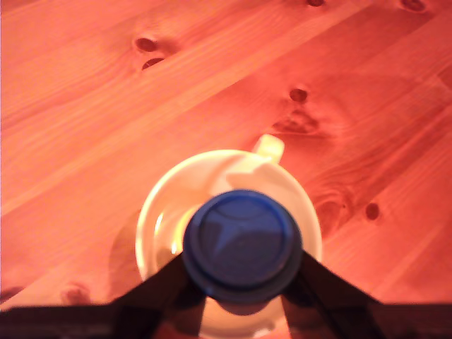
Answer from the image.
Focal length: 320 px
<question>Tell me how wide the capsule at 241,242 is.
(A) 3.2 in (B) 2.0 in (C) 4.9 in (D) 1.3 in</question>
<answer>D</answer>
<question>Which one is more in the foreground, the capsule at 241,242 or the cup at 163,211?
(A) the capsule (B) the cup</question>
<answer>A</answer>
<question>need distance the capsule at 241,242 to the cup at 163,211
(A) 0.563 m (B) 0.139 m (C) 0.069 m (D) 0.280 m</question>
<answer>C</answer>
